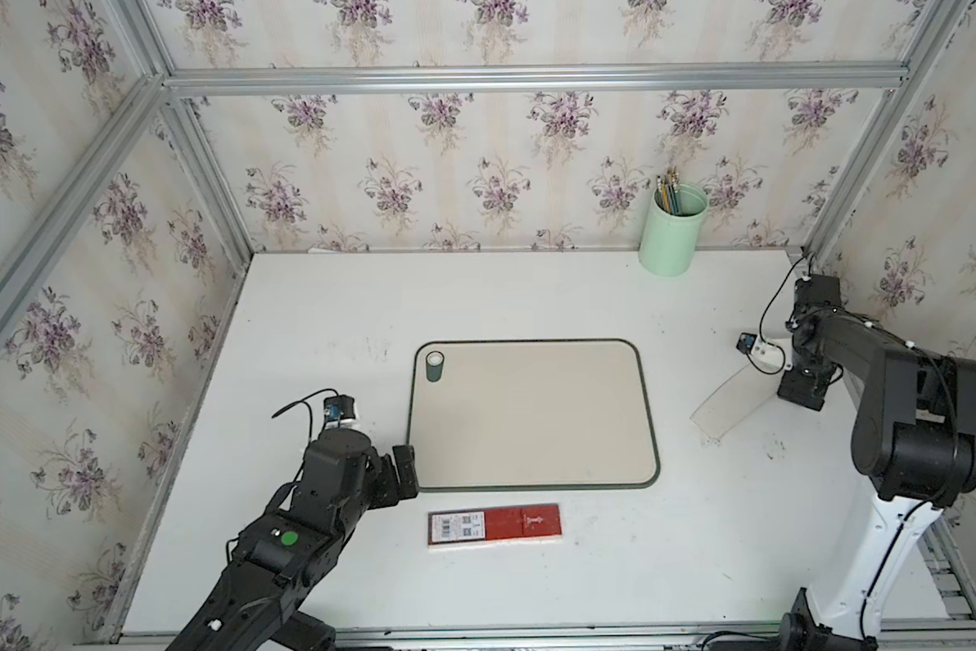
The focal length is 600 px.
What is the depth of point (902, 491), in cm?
56.9
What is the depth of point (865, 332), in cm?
68.1
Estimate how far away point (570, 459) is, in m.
0.946
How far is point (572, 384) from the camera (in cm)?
101.9
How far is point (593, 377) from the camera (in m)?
1.027
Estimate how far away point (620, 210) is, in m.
1.208
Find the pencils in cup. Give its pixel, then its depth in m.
(666, 194), 1.110 m
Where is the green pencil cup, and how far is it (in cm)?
(668, 245), 114.4 cm
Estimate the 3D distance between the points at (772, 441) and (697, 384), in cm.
14.6
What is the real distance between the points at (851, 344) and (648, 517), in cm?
38.2
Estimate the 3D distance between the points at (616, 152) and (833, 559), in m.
0.749
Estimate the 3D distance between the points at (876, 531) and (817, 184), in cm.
77.9
